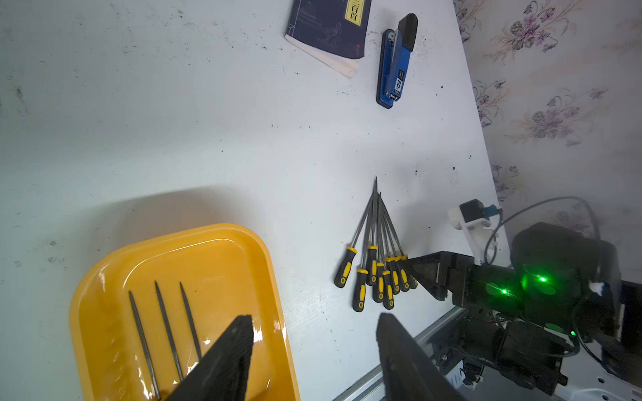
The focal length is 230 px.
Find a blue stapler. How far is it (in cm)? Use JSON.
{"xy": [398, 43], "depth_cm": 42.0}
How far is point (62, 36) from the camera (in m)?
0.242
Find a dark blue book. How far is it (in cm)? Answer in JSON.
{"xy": [328, 24], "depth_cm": 37.9}
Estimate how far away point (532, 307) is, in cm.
25.1
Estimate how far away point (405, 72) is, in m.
0.414
